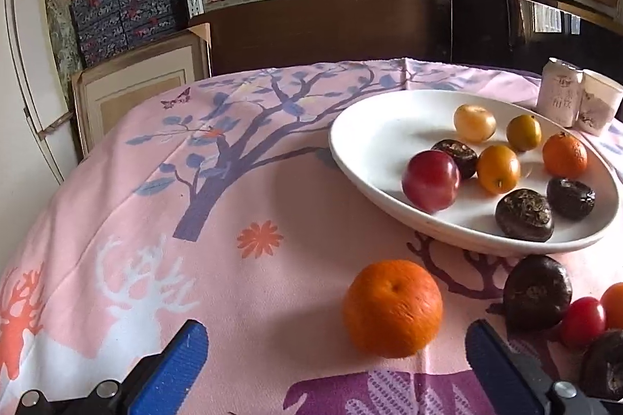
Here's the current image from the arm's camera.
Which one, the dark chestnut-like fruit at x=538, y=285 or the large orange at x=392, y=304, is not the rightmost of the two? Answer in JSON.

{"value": "the large orange"}

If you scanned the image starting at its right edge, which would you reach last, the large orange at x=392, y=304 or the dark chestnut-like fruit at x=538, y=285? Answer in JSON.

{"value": "the large orange"}

